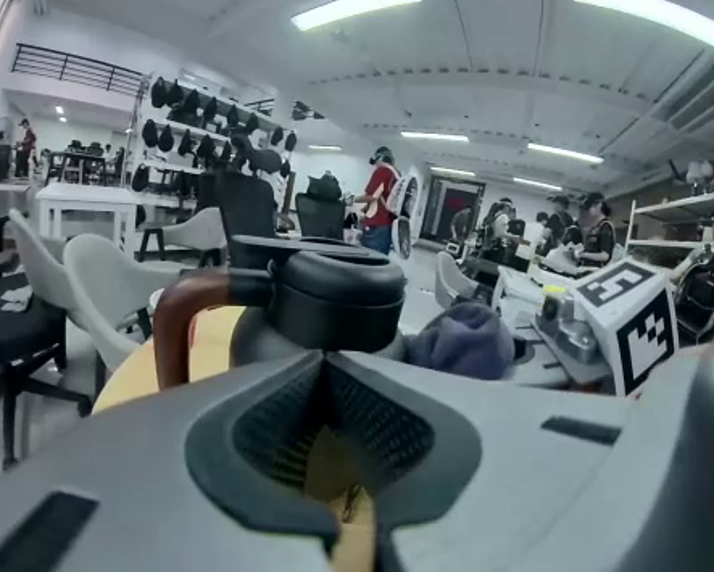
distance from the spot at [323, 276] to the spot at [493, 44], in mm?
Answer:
3166 mm
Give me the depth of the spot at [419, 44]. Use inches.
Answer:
74.3 in
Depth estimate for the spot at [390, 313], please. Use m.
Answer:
0.150 m
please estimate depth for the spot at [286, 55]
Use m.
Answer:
2.407 m
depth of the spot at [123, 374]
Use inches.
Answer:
9.1 in
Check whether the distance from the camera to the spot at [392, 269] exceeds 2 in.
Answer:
yes
